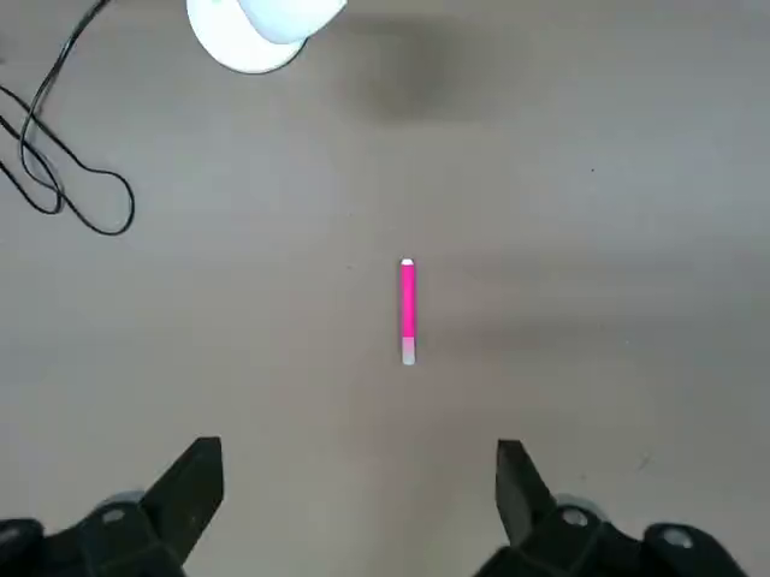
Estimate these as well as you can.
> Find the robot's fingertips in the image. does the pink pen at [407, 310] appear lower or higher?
Higher.
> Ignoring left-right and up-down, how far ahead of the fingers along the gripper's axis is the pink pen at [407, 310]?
428 mm.
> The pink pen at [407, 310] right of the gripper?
Yes.
